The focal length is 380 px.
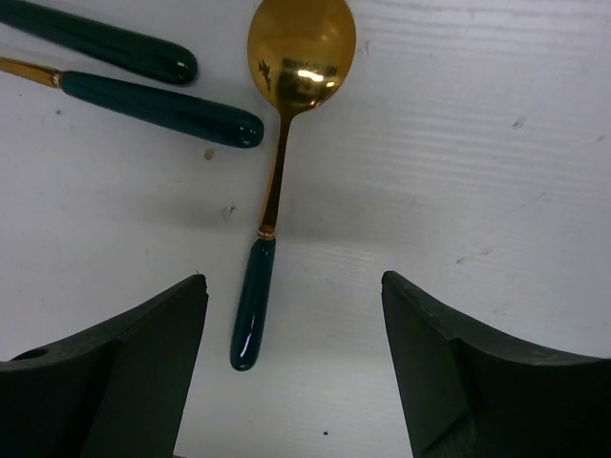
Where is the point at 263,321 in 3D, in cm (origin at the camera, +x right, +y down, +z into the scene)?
(-2.2, 4.5, 19.0)

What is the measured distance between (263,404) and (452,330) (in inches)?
6.60

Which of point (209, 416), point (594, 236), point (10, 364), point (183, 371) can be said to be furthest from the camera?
point (209, 416)

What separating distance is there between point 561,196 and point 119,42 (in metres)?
0.186

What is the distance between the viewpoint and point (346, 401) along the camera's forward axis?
0.700ft

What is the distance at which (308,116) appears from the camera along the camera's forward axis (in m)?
0.154

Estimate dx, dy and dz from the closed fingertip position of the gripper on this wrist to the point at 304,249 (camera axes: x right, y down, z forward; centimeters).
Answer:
(0.4, -1.1, 2.8)

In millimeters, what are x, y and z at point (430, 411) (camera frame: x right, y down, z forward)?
(29, 43, 90)

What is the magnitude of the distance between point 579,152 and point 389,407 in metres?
0.159

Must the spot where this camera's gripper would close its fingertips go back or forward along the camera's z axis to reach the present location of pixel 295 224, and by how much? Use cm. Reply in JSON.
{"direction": "forward", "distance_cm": 2.4}

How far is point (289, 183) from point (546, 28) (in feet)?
0.366

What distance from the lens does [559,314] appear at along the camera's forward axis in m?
0.178

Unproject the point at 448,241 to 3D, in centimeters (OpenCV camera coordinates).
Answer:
(6.3, 0.5, 16.9)

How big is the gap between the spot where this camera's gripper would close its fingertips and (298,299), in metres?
0.042

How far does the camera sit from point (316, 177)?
0.536 ft

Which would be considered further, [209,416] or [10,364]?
[209,416]

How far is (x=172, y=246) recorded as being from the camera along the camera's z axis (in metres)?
0.184

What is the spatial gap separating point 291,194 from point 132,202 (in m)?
0.076

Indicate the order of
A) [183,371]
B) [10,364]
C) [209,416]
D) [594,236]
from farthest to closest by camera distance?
[209,416] → [594,236] → [183,371] → [10,364]

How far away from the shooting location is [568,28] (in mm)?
133

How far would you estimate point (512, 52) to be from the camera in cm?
13.8

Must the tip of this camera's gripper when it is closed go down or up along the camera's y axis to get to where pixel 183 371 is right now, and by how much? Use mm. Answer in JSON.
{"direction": "down", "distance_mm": 25}

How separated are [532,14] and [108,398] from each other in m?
0.173

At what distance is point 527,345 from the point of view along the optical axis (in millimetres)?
76

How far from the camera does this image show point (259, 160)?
16.2 cm

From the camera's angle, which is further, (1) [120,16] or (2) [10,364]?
(1) [120,16]

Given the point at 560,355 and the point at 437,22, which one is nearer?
the point at 560,355
